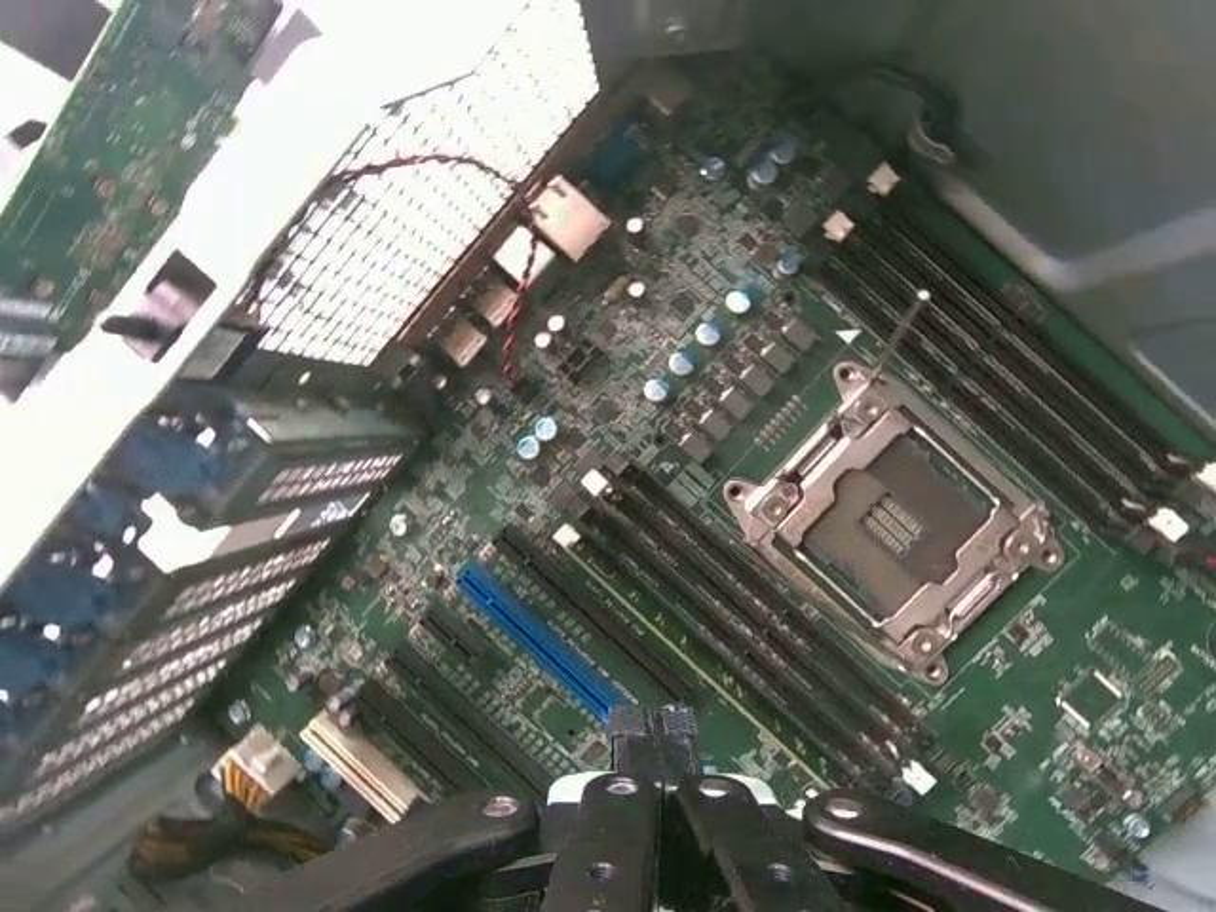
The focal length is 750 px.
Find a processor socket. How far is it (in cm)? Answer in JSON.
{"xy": [888, 517], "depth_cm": 26.1}
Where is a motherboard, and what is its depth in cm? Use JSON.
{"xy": [800, 479], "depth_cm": 26.0}
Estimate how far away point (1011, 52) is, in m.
0.180
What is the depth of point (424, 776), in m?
0.284
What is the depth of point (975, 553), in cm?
25.5
